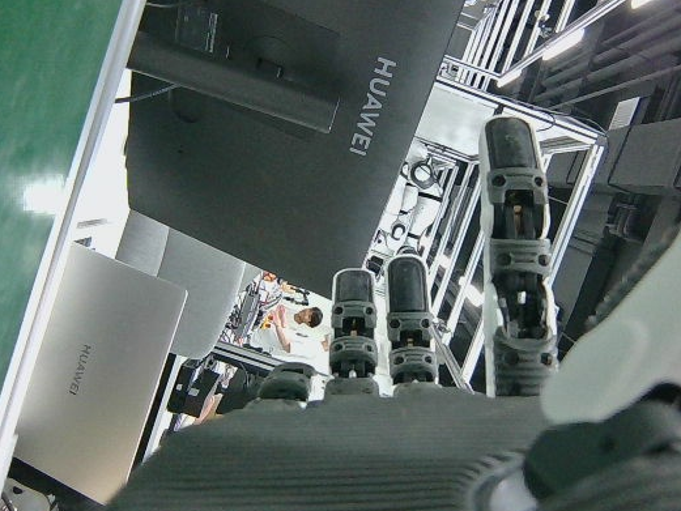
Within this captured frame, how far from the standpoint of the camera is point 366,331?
22.8 centimetres

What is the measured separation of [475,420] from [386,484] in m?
0.019

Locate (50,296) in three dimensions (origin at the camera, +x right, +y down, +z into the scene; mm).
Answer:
(-113, 16, 242)

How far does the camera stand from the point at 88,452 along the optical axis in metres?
0.835

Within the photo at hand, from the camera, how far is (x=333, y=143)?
636 millimetres

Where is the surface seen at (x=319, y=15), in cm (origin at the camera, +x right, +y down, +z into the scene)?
(-2.0, -22.8, 57.1)

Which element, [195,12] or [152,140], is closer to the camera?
[195,12]

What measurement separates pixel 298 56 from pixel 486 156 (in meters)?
0.454

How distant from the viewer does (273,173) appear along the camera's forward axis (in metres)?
0.680

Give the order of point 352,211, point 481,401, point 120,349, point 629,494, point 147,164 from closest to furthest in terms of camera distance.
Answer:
point 629,494
point 481,401
point 352,211
point 147,164
point 120,349

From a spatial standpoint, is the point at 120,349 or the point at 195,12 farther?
the point at 120,349

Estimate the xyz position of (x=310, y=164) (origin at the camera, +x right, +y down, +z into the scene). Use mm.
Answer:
(-32, -99, 657)

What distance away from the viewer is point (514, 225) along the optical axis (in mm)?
173

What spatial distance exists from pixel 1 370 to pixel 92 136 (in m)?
0.091

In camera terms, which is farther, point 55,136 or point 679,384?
point 55,136

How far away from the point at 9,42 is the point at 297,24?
0.457 metres

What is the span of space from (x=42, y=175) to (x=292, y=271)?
558mm

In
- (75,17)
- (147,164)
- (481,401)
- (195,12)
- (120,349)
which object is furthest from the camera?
(120,349)

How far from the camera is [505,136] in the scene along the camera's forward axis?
0.182 m

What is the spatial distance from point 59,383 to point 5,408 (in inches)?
25.90

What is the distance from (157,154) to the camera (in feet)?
2.380

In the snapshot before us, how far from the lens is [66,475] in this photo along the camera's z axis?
0.849m

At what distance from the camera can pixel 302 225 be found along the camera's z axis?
70.8 cm
